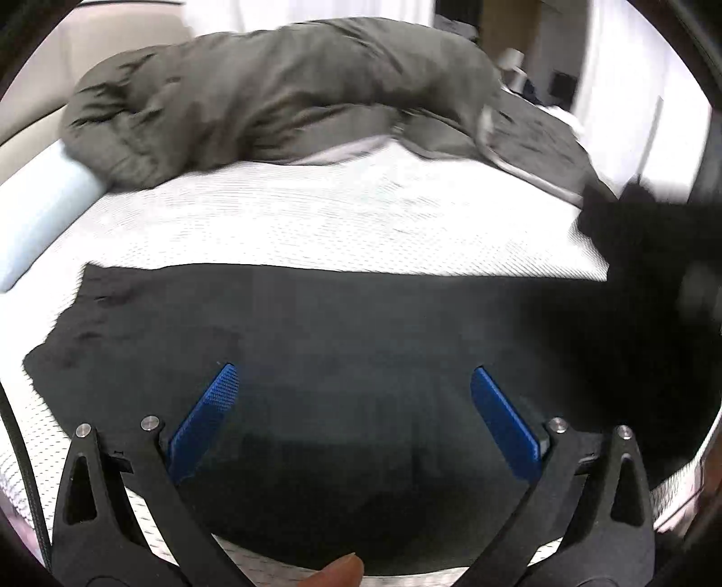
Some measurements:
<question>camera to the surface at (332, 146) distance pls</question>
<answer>51 cm</answer>
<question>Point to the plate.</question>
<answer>This photo doesn't show any plate.</answer>
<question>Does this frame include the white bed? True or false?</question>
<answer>true</answer>
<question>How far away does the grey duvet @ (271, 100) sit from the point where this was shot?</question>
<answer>41 cm</answer>
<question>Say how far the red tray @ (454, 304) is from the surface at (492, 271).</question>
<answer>I don't see the red tray anywhere in the frame.</answer>
